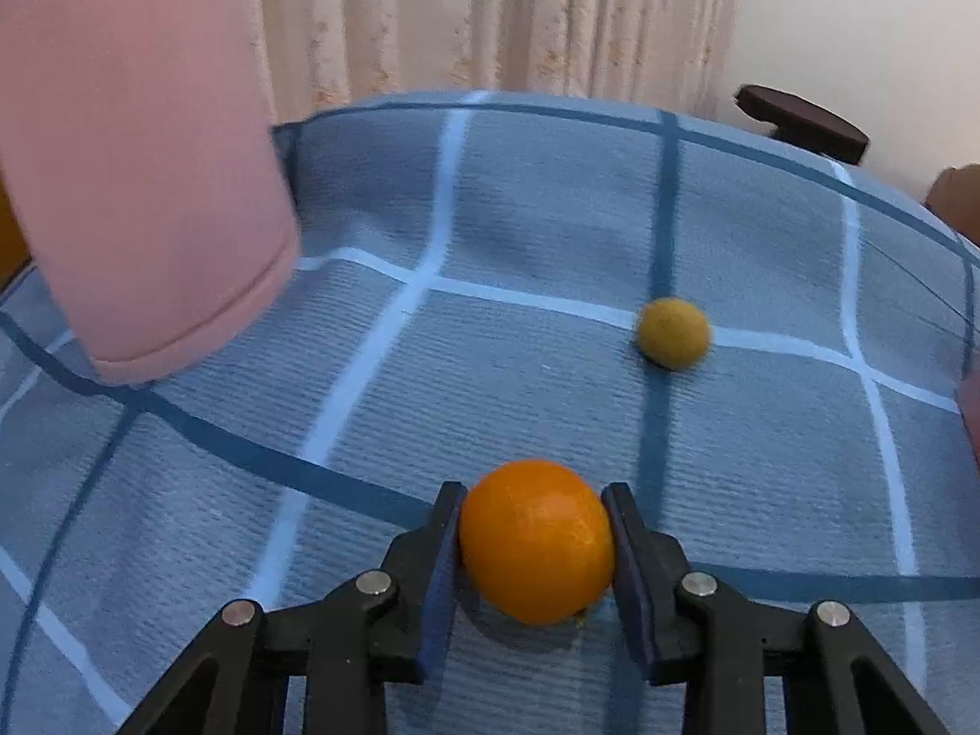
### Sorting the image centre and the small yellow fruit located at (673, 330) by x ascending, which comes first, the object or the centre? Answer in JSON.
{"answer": "the centre"}

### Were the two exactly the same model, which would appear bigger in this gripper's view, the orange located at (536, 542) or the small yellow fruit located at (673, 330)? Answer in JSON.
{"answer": "the orange"}

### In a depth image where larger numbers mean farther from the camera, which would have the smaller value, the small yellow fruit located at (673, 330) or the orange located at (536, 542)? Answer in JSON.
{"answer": "the orange"}

